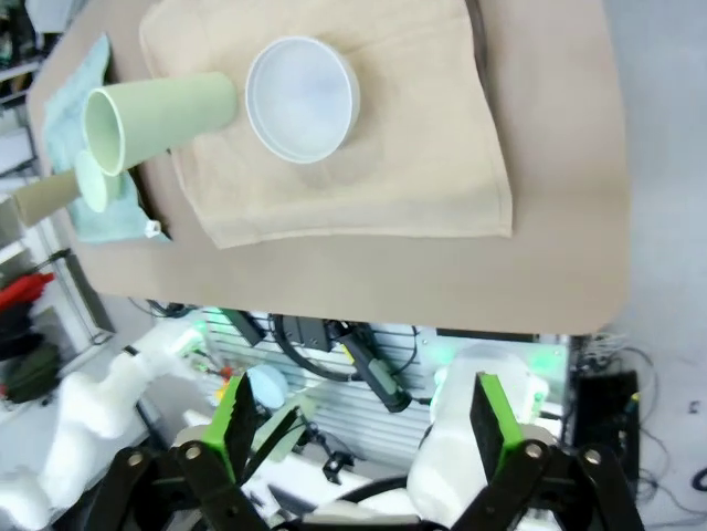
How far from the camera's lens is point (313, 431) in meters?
0.876

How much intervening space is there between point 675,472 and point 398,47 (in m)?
2.107

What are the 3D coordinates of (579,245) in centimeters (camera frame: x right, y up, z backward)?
(20.0, 2.6, -32.0)

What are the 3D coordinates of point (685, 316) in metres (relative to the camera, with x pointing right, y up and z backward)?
(1.134, -0.148, -1.042)

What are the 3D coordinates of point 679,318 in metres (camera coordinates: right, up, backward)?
(1.116, -0.152, -1.055)

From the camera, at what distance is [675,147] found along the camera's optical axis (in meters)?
0.858

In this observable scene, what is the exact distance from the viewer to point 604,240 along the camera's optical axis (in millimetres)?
306

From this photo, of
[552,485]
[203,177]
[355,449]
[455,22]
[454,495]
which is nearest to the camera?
[552,485]

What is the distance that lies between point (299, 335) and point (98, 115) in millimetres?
560

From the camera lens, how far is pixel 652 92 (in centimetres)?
83.0

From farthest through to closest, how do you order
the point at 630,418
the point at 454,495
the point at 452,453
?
the point at 630,418 → the point at 452,453 → the point at 454,495

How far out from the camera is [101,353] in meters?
3.691

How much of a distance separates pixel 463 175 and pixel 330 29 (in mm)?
182

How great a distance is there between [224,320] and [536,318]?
2.421 feet

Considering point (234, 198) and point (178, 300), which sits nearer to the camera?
point (234, 198)

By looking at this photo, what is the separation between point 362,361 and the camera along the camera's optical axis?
684 millimetres

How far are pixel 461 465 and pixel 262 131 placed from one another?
1.381 ft

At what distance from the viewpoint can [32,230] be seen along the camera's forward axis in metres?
2.993

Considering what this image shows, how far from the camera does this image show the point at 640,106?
871mm

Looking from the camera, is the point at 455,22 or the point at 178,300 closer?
the point at 455,22

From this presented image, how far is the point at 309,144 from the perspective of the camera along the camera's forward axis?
36.4 centimetres

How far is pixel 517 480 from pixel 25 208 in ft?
2.726

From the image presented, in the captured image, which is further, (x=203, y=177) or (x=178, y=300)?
(x=178, y=300)
